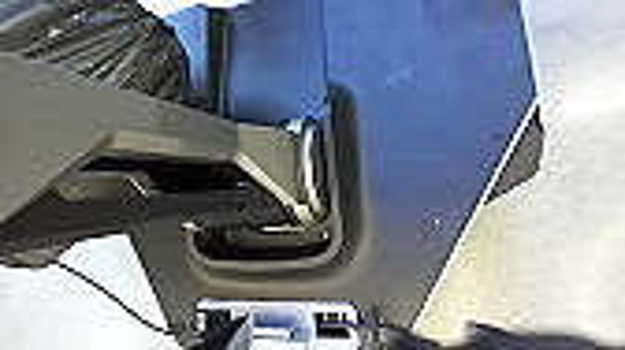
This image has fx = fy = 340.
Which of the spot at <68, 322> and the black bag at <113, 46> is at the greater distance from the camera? spot at <68, 322>
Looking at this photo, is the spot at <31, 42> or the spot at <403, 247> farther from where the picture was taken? spot at <403, 247>
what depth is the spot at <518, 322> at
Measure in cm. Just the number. 59.2
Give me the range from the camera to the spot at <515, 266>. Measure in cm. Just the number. 60.6
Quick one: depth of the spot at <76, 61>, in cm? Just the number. 29.2
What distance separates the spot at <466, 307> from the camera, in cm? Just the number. 62.0
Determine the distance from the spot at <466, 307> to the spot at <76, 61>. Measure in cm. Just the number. 68.3
